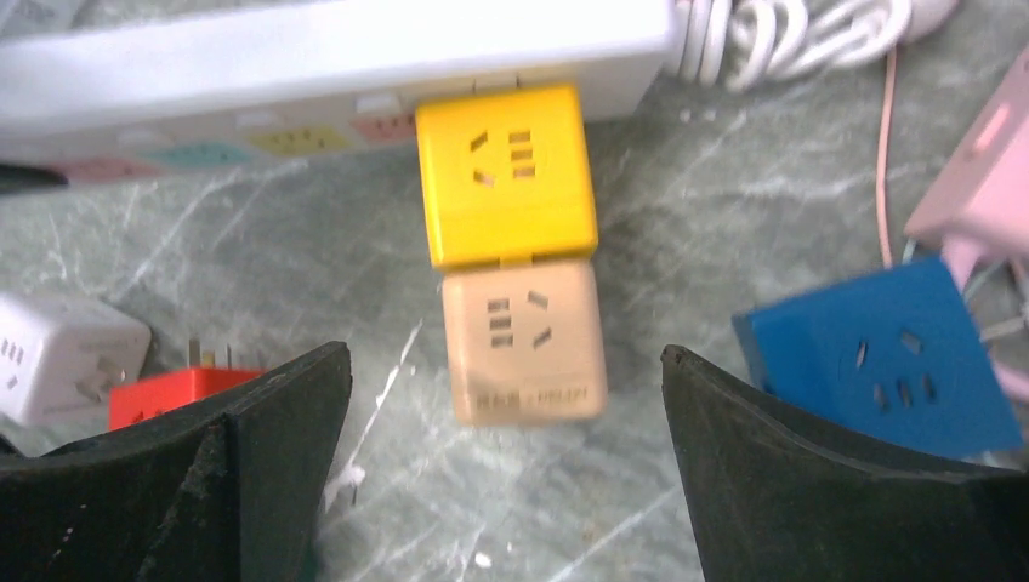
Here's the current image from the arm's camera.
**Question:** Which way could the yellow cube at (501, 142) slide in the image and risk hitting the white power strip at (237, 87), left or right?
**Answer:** left

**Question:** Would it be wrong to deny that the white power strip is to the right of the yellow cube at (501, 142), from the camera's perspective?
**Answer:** no

